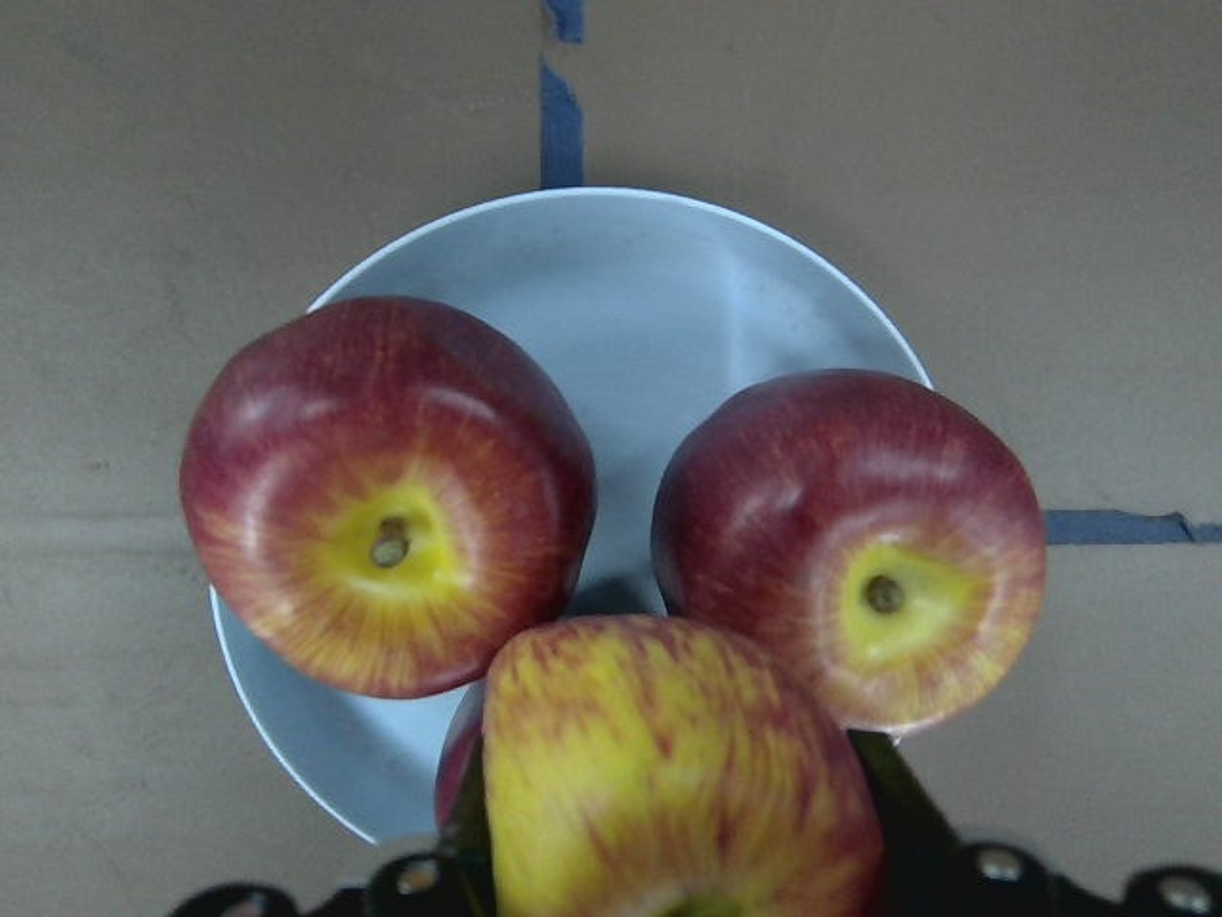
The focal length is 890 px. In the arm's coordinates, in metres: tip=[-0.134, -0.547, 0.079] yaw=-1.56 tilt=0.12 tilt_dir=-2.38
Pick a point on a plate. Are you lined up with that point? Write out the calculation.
Plate: pixel (655, 300)
Going straight down, the gripper lands at: (636, 619)
Gap right in the image ≈ 0.005 m
Gap up in the image ≈ 0.085 m
Image right, in the arm's axes = (cos(yaw), sin(yaw)) = (cos(-1.56), sin(-1.56)) = (0.011, -1.000)
Image up, in the arm's axes = (-sin(yaw), cos(yaw)) = (1.000, 0.011)
Move = gap right · image right + gap up · image up = 0.005 · (0.011, -1.000) + 0.085 · (1.000, 0.011) = (0.085, -0.004) m
Target = tip + move = (-0.134, -0.547) + (0.085, -0.004) = (-0.049, -0.551) m
Distance to move = √(0.085² + (-0.004)²) = 0.085 m
Lined up (within 0.02 m)? 0.085 ≥ 0.02, so no
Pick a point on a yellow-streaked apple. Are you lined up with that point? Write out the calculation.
Yellow-streaked apple: pixel (388, 469)
Going straight down, the gripper lands at: (636, 619)
Gap right in the image ≈ -0.048 m
Gap up in the image ≈ 0.059 m
Image right, in the arm's axes = (cos(yaw), sin(yaw)) = (cos(-1.56), sin(-1.56)) = (0.011, -1.000)
Image up, in the arm's axes = (-sin(yaw), cos(yaw)) = (1.000, 0.011)
Move = gap right · image right + gap up · image up = -0.048 · (0.011, -1.000) + 0.059 · (1.000, 0.011) = (0.058, 0.049) m
Target = tip + move = (-0.134, -0.547) + (0.058, 0.049) = (-0.076, -0.498) m
Distance to move = √(0.058² + 0.049²) = 0.076 m
Lined up (within 0.02 m)? 0.076 ≥ 0.02, so no
